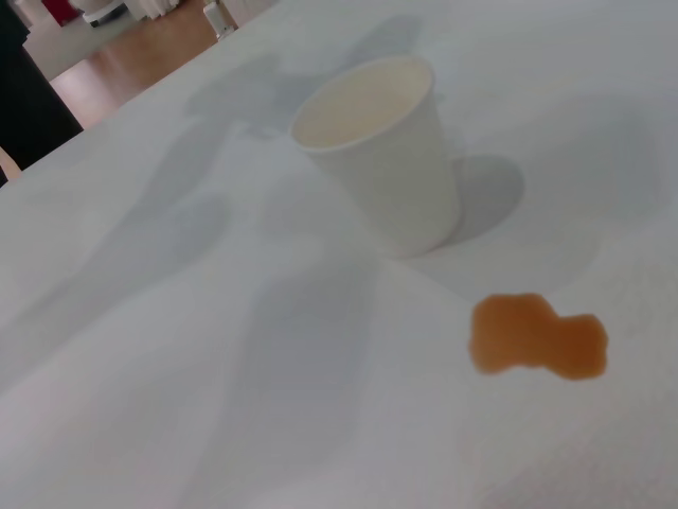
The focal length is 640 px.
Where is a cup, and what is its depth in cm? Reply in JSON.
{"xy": [381, 148], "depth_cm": 29.1}
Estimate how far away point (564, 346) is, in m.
0.27
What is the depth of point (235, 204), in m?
0.46
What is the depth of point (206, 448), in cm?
30.9
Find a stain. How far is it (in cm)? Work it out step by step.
Pixel: (539, 335)
Opposite edges: (471, 330), (607, 340)
Apparent size = √((607 - 471)² + (340 - 330)²) = 136 px
Real size ≈ 5.7 cm
Depth = focal length × real size / apparent size = 640 × 5.7 / 136 = 26.8 cm
